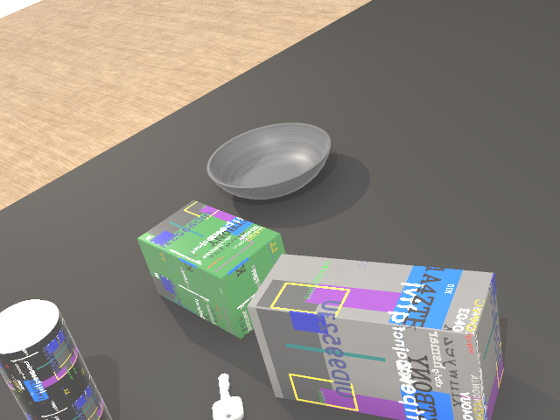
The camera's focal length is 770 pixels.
**Roughly how much farther back than the box at pixel (381, 337) is the key at pixel (227, 402), in cm?**
9.0cm

**Roughly how much farther back than point (317, 328) is point (345, 248), in cm?**
21.1cm

**Roughly how much farther back than point (197, 215) is point (431, 66), in cm?**
33.0cm

